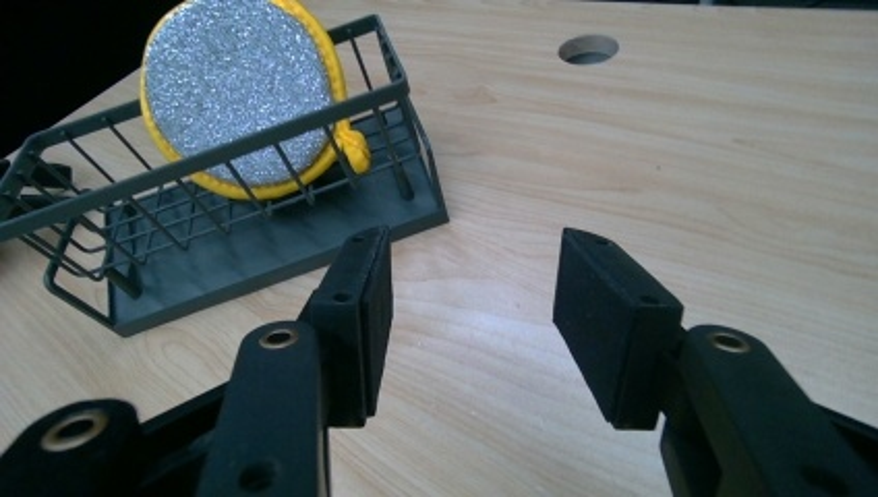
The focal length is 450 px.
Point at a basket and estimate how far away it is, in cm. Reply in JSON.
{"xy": [160, 249], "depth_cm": 28.1}
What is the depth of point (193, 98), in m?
0.253
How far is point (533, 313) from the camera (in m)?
0.241
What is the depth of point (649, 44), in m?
0.375
